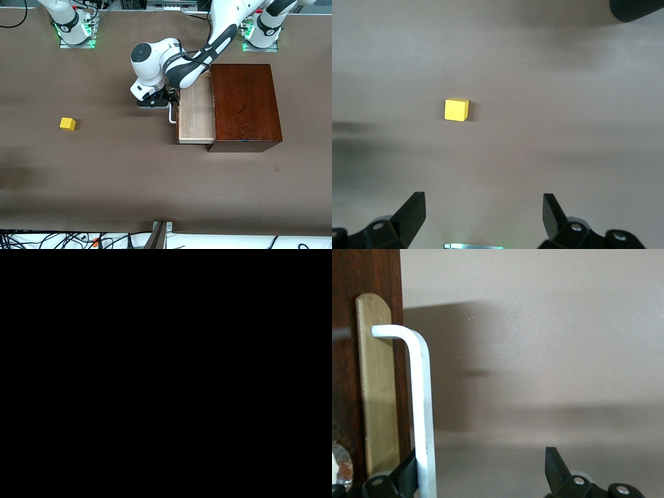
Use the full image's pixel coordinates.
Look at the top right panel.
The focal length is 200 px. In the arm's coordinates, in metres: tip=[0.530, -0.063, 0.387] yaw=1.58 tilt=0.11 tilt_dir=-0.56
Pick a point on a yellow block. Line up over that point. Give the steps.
Yellow block: at (456, 109)
Where the gripper would land: (502, 116)
Offset right in the picture ≈ -0.112 m
Offset up in the picture ≈ 0.027 m
Picture right, in the arm's axes = (cos(yaw), sin(yaw)) = (cos(1.58), sin(1.58)) = (-0.009, 1.000)
Picture up, in the arm's axes = (-sin(yaw), cos(yaw)) = (-1.000, -0.009)
Move = offset right × picture right + offset up × picture up = -0.112 × (-0.009, 1.000) + 0.027 × (-1.000, -0.009) = (-0.026, -0.112) m
Goal = tip + move = (0.530, -0.063) + (-0.026, -0.112) = (0.504, -0.175) m
Distance to move = √((-0.026)² + (-0.112)²) = 0.115 m
Lined up to begin with (within 0.02 m)? 0.115 ≥ 0.02, so no
